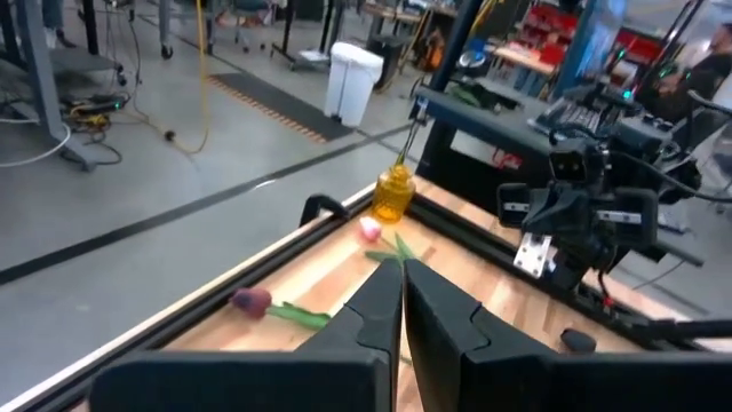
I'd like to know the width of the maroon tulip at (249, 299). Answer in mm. 37 millimeters
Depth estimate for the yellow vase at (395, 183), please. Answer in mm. 681 millimeters
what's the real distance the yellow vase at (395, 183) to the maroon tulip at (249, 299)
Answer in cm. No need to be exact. 35 centimeters
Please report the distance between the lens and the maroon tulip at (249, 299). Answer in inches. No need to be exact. 17 inches
